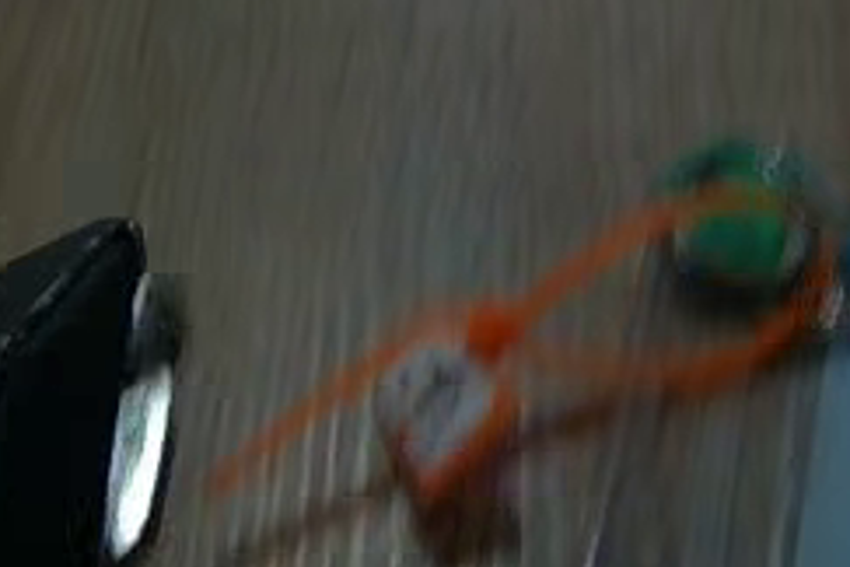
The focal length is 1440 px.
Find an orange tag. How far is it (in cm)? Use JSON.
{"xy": [442, 411], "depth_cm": 17.1}
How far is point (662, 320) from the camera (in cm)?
18.9
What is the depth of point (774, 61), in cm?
22.1
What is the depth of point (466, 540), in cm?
16.8
